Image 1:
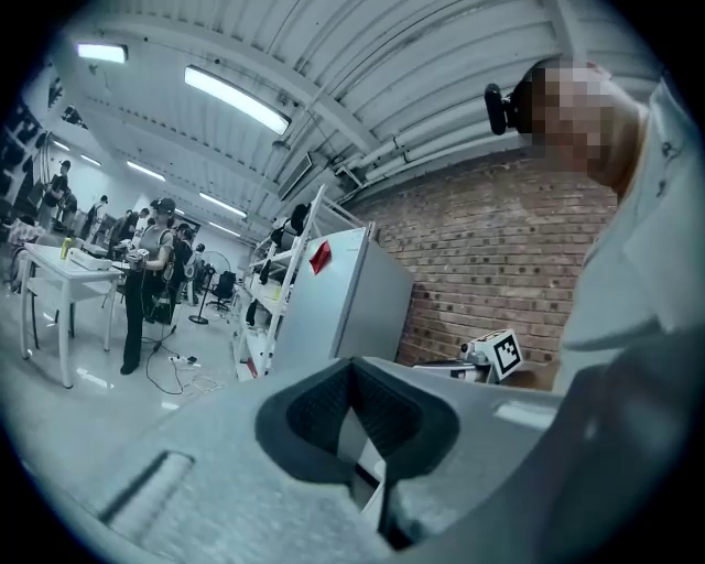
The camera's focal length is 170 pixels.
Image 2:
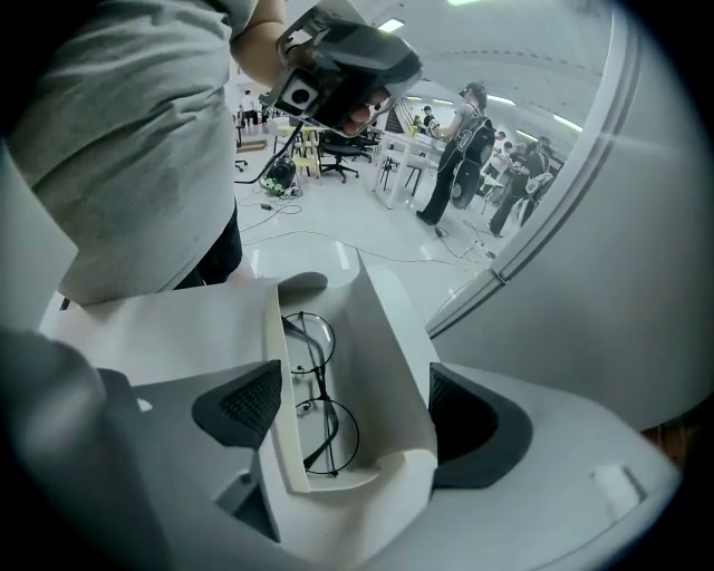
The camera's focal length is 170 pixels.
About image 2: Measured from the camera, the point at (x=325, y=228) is 1.47 metres away.
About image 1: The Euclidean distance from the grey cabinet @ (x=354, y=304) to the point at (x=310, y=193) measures 2.12 metres.
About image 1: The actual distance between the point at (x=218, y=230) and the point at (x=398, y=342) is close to 5.13 metres.
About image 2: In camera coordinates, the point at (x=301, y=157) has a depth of 1.92 metres.
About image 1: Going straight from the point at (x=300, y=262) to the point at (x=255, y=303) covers 0.82 metres.
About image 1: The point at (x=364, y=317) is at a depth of 0.73 metres.
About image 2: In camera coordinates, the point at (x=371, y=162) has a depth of 3.18 metres.
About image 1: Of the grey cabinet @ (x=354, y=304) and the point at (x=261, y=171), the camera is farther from the point at (x=261, y=171).
